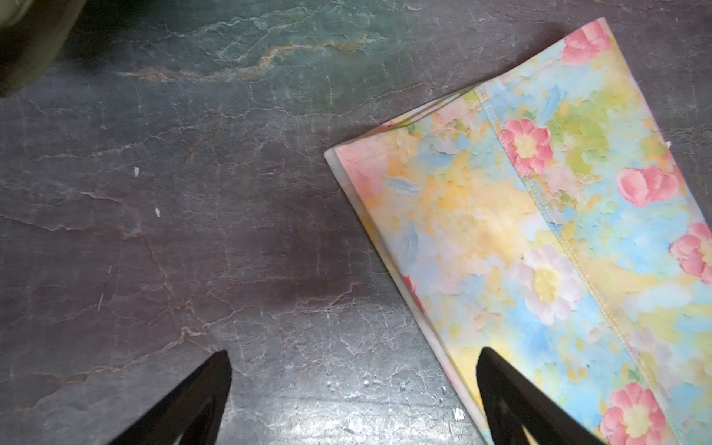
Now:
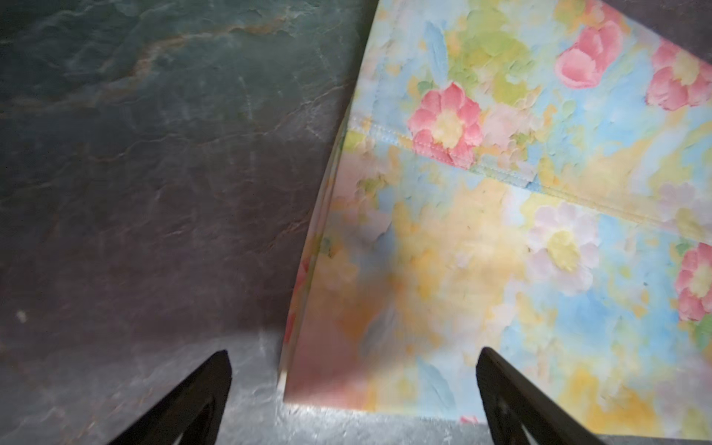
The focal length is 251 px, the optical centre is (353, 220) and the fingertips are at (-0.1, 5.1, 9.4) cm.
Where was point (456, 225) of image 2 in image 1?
[489, 195]
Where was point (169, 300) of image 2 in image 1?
[257, 220]
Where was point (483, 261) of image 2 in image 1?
[490, 230]
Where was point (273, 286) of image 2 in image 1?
[332, 223]
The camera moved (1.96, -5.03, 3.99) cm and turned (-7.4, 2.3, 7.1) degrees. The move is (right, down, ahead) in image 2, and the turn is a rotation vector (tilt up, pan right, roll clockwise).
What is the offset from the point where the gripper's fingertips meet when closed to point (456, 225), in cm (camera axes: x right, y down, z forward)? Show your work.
Match in image 1: (489, 195)
Lens distortion: small
Without the rotation = (489, 195) rotated by (7.4, -2.3, -7.1) degrees = (473, 146)
Shift in y = 146 - 225 = -79 px
Pixels from centre = 146 - 220 = -74 px
Depth = (focal length * move down - pixels from centre * move ahead) / shift = (251 * (-5.03) - (-74) * 3.99) / (-79) = (-1262.53 - (-295.26)) / (-79) = -967.27 / (-79) = 12.2 cm
Right of the camera = (x - centre x) * depth / focal length = (456 - 353) * 12.2 / 251 = 5.0 cm
Down from the camera = (y - centre y) * depth / focal length = (225 - 220) * 12.2 / 251 = 0.2 cm
Offset = (right, down, depth) - fingertips = (5.0, 0.2, 12.2) - (-0.1, 5.1, 9.4) = (5.1, -4.9, 2.8) cm
If I closed now, would that point be between the fingertips? no
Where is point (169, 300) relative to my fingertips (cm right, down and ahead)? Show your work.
Match in image 1: (257, 220)
Lens distortion: small
Without the rotation = (257, 220) rotated by (7.4, -2.3, -7.1) degrees = (243, 200)
Shift in y = 200 - 300 = -100 px
Pixels from centre = 200 - 220 = -20 px
Depth = (focal length * move down - pixels from centre * move ahead) / shift = (251 * (-5.03) - (-20) * 3.99) / (-100) = (-1262.53 - (-79.8)) / (-100) = -1182.73 / (-100) = 11.8 cm
Right of the camera ≈ -8.7 cm
Down from the camera ≈ 3.5 cm
Offset = (right, down, depth) - fingertips = (-8.7, 3.5, 11.8) - (-0.1, 5.1, 9.4) = (-8.6, -1.6, 2.4) cm
If I closed now, would that point be between the fingertips? no
